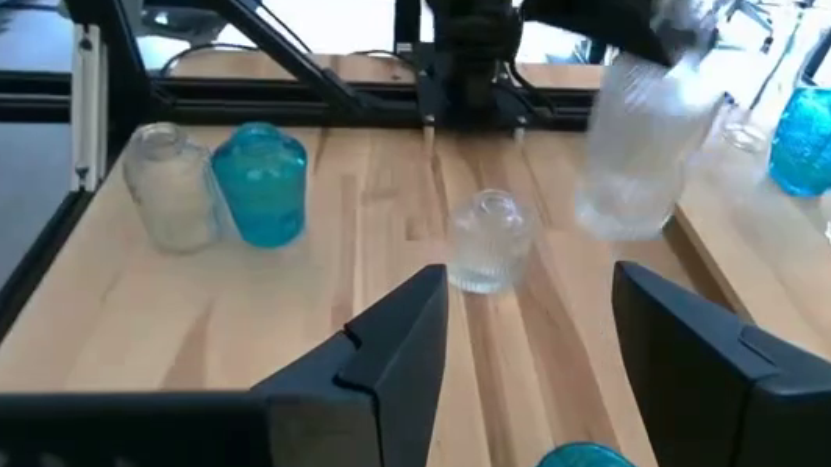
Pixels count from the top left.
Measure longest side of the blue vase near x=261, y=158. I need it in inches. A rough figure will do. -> 4
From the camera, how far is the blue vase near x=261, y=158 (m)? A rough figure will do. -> 0.38
